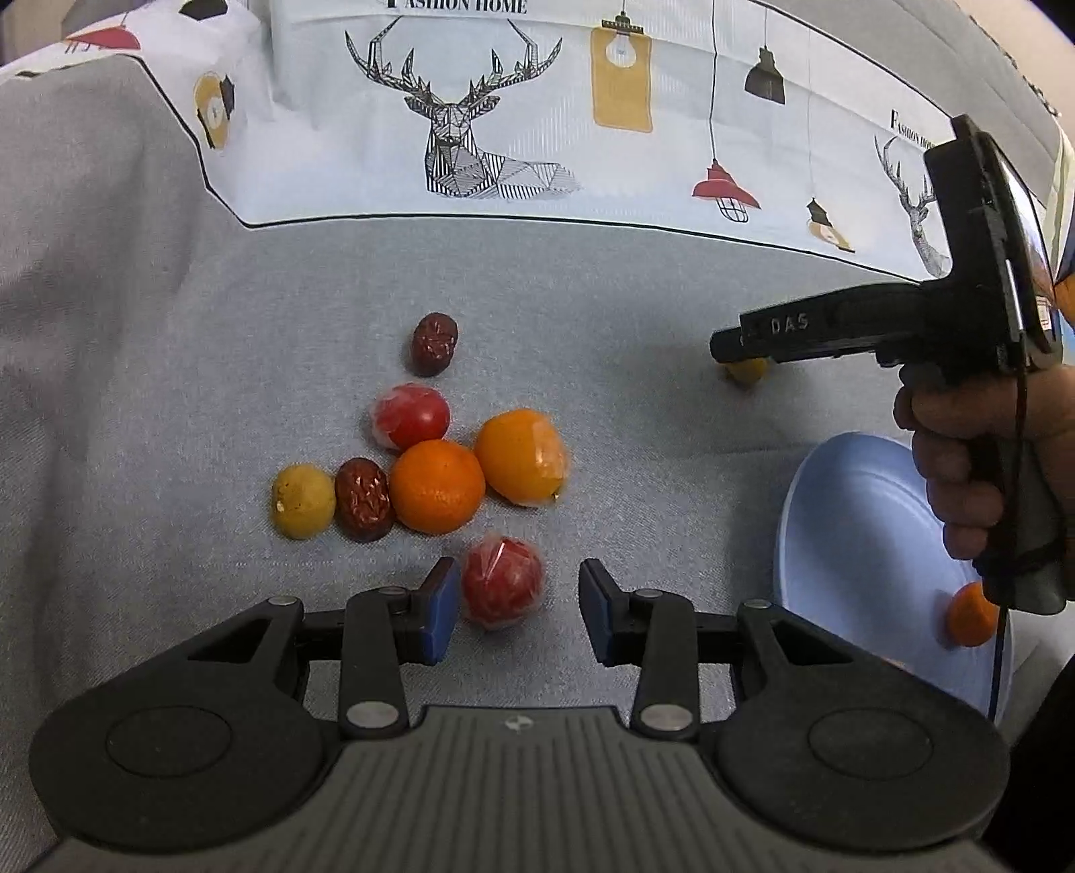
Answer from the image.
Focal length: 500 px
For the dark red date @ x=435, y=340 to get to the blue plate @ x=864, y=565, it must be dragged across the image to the right.
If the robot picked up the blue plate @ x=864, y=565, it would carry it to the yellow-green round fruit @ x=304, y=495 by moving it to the left in the frame.
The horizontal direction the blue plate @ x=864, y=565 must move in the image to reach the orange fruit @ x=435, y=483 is left.
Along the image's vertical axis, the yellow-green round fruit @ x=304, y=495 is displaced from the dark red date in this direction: down.
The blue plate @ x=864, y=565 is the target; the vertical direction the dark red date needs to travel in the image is down.
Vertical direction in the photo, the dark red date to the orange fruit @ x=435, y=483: down.
